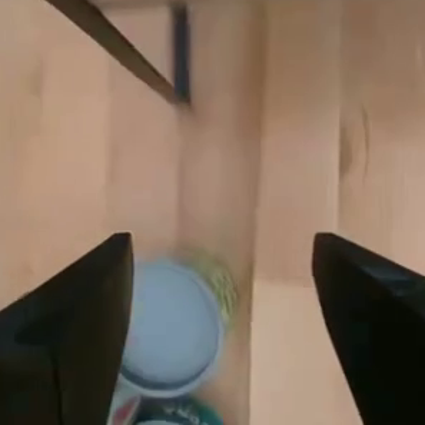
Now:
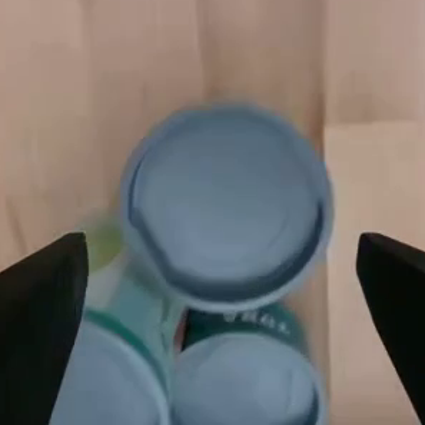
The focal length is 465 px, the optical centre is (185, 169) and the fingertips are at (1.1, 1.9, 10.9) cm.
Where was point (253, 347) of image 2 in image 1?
out of view
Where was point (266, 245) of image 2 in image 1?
[187, 357]
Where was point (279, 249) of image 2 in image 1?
[194, 361]
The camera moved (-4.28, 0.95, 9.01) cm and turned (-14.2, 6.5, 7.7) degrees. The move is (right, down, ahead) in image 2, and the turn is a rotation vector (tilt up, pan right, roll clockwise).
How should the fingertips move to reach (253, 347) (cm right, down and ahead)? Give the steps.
Same point in image 1: out of view, so can't triangulate
Estimated depth ≈ 17.6 cm
Right of the camera = (x - centre x) · depth / focal length = (253 - 185) · 17.6 / 465 = 2.6 cm
Down from the camera = (y - centre y) · depth / focal length = (347 - 169) · 17.6 / 465 = 6.7 cm
Offset = (right, down, depth) - fingertips = (2.6, 6.7, 17.6) - (1.1, 1.9, 10.9) = (1.5, 4.8, 6.7) cm
Would the fingertips close on that exact spot? no
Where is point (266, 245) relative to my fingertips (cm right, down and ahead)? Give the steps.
Same point in image 1: (187, 357)
Lens distortion: small
Corrected for the turn = (187, 357) rotated by (14.2, -6.5, -7.7) degrees = (152, 235)
Parallax in x = 152 - 266 = -114 px
Pixels from centre = 152 - 185 = -33 px
Depth = (focal length · move right - pixels from centre · move ahead) / parallax = (465 · (-4.28) - (-33) · 9.01) / (-114) = (-1990.2 - (-297.33)) / (-114) = -1692.87 / (-114) = 14.8 cm
Right of the camera = (x - centre x) · depth / focal length = (266 - 185) · 14.8 / 465 = 2.6 cm
Down from the camera = (y - centre y) · depth / focal length = (245 - 169) · 14.8 / 465 = 2.4 cm
Offset = (right, down, depth) - fingertips = (2.6, 2.4, 14.8) - (1.1, 1.9, 10.9) = (1.5, 0.5, 3.9) cm
Would the fingertips close on that exact spot? no
